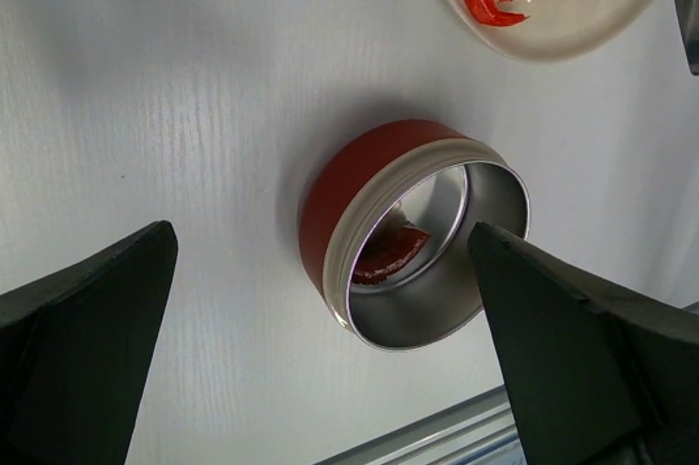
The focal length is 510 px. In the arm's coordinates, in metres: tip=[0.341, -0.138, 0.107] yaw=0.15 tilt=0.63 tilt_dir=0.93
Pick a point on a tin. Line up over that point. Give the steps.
Tin: pixel (337, 196)
Spot straight below the gripper: (228, 129)
Gap right in the picture ≈ 0.041 m
Gap up in the picture ≈ -0.030 m
Picture right, in the arm's axes = (cos(yaw), sin(yaw)) = (cos(0.15), sin(0.15)) = (0.989, 0.149)
Picture up, in the arm's axes = (-sin(yaw), cos(yaw)) = (-0.149, 0.989)
Move = gap right · picture right + gap up · picture up = 0.041 · (0.989, 0.149) + (-0.030) · (-0.149, 0.989) = (0.045, -0.024) m
New position = tip + move = (0.341, -0.138) + (0.045, -0.024) = (0.386, -0.162) m
Distance to move = √(0.045² + (-0.024)²) = 0.051 m
Lined up before moving (within 0.02 m)? 0.051 ≥ 0.02, so no
